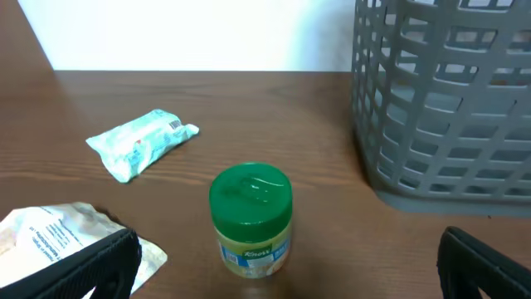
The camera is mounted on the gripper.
From the gripper camera's point of view, where exactly is the white pouch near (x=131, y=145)? Please answer with x, y, z in cm using the axes x right, y down, z forward.
(-17.2, -0.6, 34.0)
Find the green-lidded jar in the camera frame (x right, y down, z forward) and report its coordinates in cm.
(-1.3, 3.5, 20.7)
